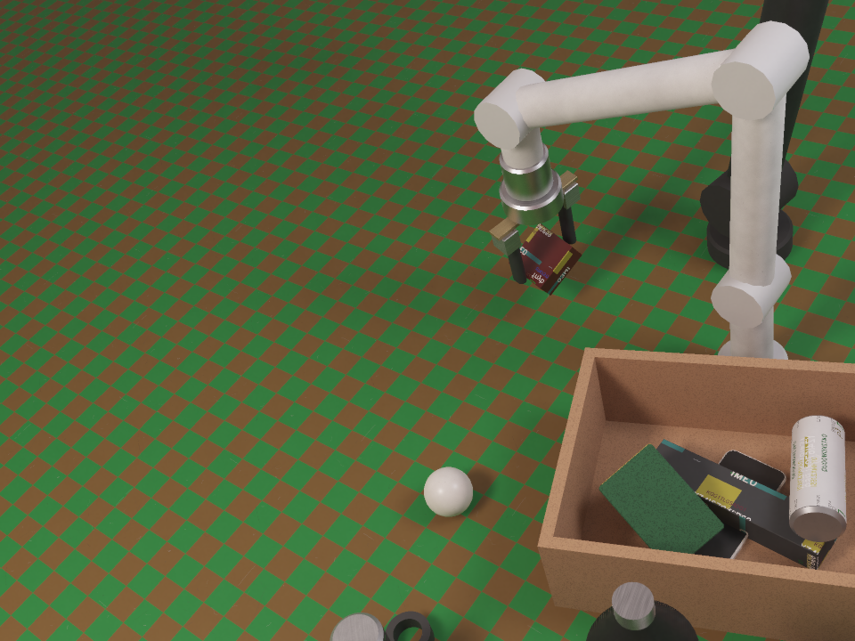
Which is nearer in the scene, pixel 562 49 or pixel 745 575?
pixel 745 575

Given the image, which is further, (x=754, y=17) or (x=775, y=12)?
(x=754, y=17)

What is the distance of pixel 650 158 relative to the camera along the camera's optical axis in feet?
5.148

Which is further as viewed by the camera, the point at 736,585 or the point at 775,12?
the point at 775,12

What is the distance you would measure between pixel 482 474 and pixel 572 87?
46.5cm

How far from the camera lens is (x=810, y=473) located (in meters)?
1.044

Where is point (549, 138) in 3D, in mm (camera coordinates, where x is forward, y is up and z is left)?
(1660, 290, -194)

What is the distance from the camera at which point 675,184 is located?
1.515 meters

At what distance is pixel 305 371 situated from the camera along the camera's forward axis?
1.427 meters

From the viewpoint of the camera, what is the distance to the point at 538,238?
1348 mm

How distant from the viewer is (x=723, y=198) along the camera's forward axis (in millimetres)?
1304

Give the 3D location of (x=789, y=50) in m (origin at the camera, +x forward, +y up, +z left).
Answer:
(0.914, 0.237, -0.318)

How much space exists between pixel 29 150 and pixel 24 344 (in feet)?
1.846

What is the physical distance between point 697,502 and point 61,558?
0.778 meters

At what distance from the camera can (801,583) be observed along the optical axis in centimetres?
93.6

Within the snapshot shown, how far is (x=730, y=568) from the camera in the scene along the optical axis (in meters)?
0.957

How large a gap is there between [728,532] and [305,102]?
114.8cm

